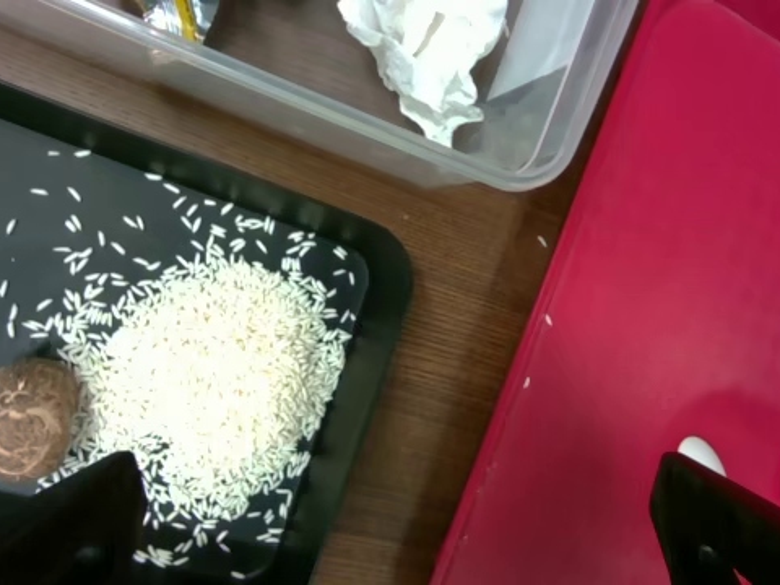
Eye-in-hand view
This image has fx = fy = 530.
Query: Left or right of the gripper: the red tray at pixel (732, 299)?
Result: Confirmed: right.
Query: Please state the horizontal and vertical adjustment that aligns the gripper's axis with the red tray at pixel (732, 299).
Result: It's 7.5 inches to the right and 2.5 inches down.
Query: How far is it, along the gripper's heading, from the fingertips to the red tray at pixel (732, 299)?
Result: Approx. 7.9 inches.
